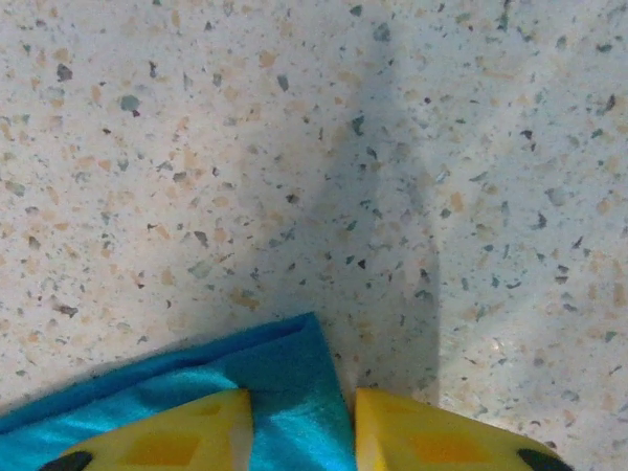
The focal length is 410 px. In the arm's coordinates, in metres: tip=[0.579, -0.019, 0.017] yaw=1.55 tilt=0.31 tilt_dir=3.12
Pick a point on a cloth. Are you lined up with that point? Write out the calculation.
Cloth: pixel (300, 463)
Going straight down, the gripper lands at: (300, 407)
Gap right in the picture ≈ 0.000 m
Gap up in the picture ≈ -0.014 m
Picture right, in the arm's axes = (cos(yaw), sin(yaw)) = (cos(1.55), sin(1.55)) = (0.021, 1.000)
Picture up, in the arm's axes = (-sin(yaw), cos(yaw)) = (-1.000, 0.021)
Move = gap right · picture right + gap up · picture up = 0.000 · (0.021, 1.000) + (-0.014) · (-1.000, 0.021) = (0.014, 0.000) m
Goal = tip + move = (0.579, -0.019) + (0.014, 0.000) = (0.593, -0.019) m
Distance to move = √(0.014² + 0.000²) = 0.014 m
Lined up (within 0.02 m)? 0.014 < 0.02, so yes
